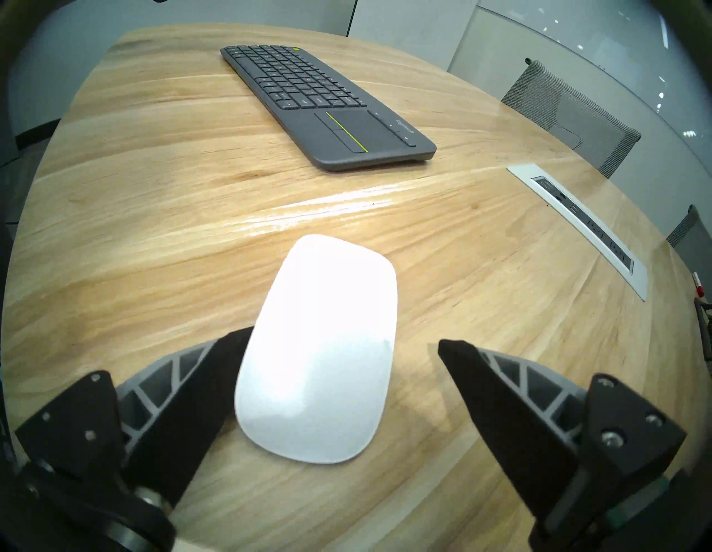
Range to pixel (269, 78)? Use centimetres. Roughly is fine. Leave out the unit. 28
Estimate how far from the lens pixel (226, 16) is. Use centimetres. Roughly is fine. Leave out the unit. 137
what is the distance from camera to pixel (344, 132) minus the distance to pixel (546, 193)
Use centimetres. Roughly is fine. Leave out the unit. -10
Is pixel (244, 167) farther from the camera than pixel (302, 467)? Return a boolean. True
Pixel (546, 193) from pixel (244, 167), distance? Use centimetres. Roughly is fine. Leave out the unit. 38
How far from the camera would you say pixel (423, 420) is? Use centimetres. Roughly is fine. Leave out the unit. 11
